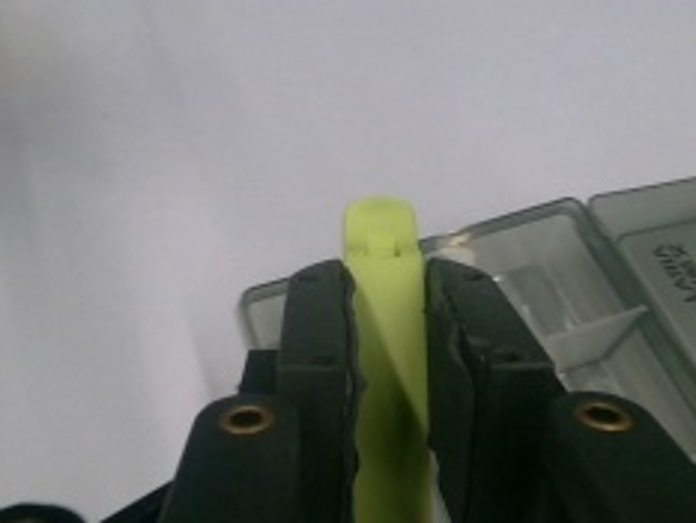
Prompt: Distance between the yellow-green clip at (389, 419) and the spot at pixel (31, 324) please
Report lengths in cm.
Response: Somewhere around 21.1 cm.

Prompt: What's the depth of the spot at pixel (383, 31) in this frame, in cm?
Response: Roughly 35.0 cm.

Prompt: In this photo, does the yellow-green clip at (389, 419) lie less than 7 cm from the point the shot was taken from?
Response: No

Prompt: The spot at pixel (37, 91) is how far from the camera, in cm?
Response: The camera is 31.8 cm from the spot at pixel (37, 91).

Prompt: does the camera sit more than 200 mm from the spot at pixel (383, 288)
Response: No

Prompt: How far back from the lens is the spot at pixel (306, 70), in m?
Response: I'd say 0.332 m.

